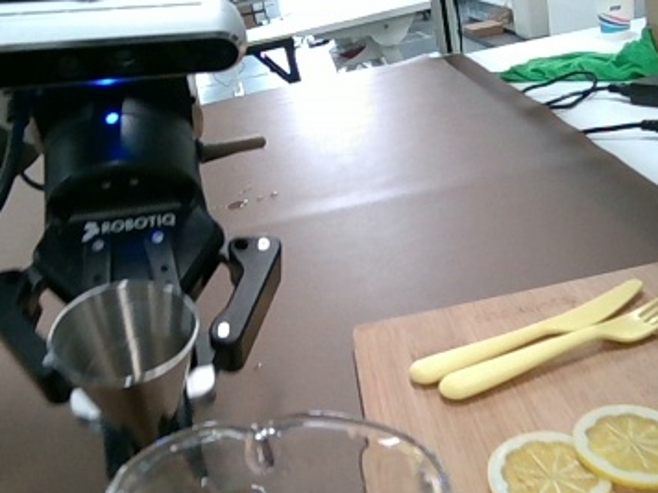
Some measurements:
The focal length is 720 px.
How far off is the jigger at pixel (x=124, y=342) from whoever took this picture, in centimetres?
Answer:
I'd estimate 25.1cm.
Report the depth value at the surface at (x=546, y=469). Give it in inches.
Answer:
It's about 13.2in away.
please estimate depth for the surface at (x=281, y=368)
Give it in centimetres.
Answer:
Roughly 50.8cm from the viewpoint.
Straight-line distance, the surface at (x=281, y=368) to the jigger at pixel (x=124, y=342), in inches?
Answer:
That's roughly 10.4in.
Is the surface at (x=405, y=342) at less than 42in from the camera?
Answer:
Yes.
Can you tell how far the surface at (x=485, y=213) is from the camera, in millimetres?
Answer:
Estimated at 684mm.
